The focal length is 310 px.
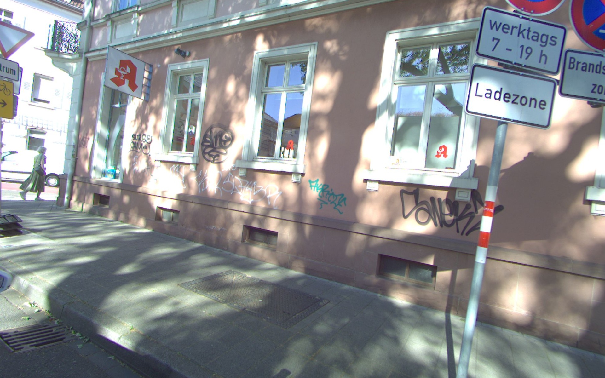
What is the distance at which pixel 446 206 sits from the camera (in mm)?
4008

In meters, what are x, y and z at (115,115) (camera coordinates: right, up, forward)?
(-5.29, 2.23, 8.75)

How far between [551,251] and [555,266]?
192 mm

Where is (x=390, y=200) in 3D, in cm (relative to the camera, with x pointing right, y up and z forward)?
(122, -4, 438)

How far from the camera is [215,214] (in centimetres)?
600

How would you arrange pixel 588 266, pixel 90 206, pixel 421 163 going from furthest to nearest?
pixel 90 206 → pixel 421 163 → pixel 588 266

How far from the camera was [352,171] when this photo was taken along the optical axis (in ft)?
15.5

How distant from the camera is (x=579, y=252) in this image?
3.37 metres

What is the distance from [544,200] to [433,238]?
127 centimetres

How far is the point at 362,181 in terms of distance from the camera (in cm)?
462

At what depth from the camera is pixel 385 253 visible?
4313 millimetres

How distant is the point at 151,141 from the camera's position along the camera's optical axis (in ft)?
23.6

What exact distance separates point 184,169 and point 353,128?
378cm

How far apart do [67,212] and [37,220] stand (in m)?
1.36

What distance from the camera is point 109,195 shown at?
310 inches

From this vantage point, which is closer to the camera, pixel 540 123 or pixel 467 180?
pixel 540 123

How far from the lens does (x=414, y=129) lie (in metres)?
4.89

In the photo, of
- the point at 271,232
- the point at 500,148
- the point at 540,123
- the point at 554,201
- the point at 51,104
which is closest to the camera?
the point at 540,123

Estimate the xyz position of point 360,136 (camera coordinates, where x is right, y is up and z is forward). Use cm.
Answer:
(85, 88, 466)

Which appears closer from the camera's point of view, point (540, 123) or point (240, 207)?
point (540, 123)

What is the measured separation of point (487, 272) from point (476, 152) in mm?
1417

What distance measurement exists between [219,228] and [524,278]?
477 centimetres

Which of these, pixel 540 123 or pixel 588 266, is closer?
pixel 540 123
